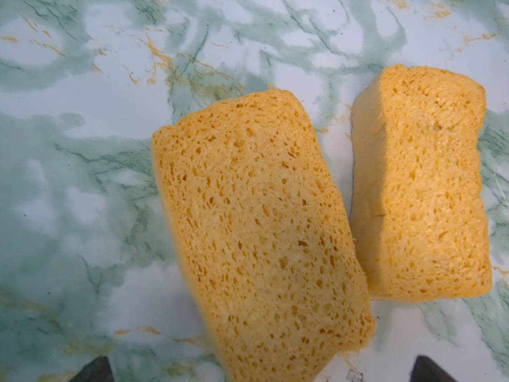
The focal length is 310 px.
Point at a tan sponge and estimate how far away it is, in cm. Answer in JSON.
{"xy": [251, 200], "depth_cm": 12.5}
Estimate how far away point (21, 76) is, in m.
0.145
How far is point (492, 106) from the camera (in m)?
0.206
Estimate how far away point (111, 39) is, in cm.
15.8
